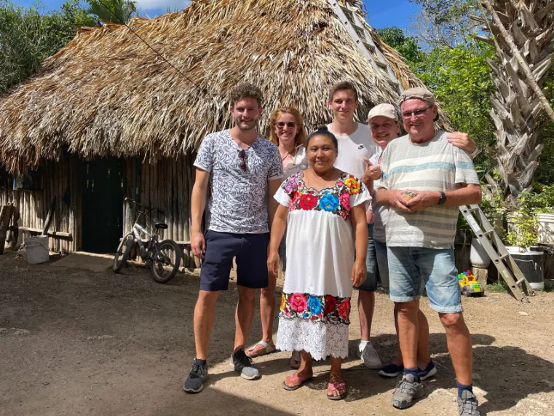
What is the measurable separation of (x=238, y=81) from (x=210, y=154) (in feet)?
10.2

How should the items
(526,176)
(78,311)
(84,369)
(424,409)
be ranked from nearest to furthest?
(424,409) → (84,369) → (78,311) → (526,176)

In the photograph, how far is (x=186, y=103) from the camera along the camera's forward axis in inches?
222

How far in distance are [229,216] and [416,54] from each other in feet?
56.2

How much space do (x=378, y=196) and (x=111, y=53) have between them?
686cm

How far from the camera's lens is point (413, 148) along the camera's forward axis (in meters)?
2.42

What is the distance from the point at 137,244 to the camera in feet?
21.8

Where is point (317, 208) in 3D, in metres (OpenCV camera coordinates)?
(0.22, 0.00, 2.47)

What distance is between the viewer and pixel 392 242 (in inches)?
95.9

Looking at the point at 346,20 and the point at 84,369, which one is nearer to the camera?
the point at 84,369

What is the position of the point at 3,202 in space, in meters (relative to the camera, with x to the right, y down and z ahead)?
(-5.19, -0.11, 8.44)

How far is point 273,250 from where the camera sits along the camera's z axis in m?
2.60

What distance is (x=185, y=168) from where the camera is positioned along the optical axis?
620 centimetres

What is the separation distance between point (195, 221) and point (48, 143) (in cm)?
480

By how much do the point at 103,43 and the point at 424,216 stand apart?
7.96 meters

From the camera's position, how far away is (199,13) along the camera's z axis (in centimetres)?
771

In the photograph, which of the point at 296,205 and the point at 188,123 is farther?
the point at 188,123

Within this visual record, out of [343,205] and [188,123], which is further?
[188,123]

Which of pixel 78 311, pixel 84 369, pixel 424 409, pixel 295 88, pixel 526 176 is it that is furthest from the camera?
pixel 526 176

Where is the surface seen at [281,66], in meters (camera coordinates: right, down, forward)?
(0.05, -1.73, 5.50)

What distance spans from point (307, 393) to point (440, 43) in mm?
19606

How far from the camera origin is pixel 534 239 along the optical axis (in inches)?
225

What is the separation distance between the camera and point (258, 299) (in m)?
4.96
